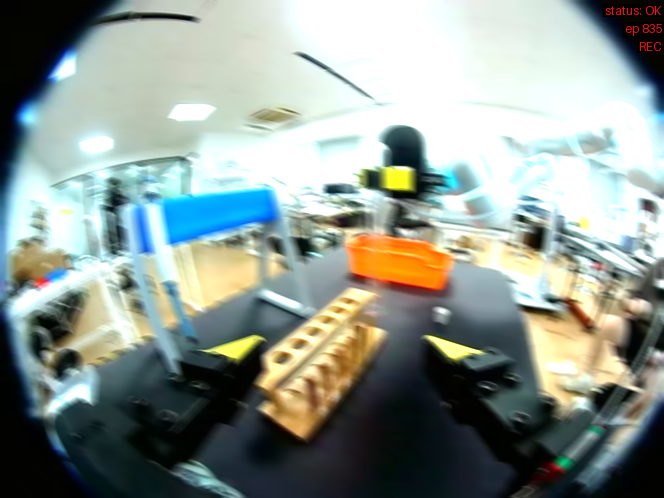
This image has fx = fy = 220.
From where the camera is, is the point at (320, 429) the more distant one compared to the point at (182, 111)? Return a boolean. False
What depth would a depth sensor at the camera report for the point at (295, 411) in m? 0.22 m.
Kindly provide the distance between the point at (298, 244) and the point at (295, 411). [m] 1.26 m.
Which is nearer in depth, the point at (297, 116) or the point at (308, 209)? The point at (308, 209).
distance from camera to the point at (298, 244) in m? 1.42 m.
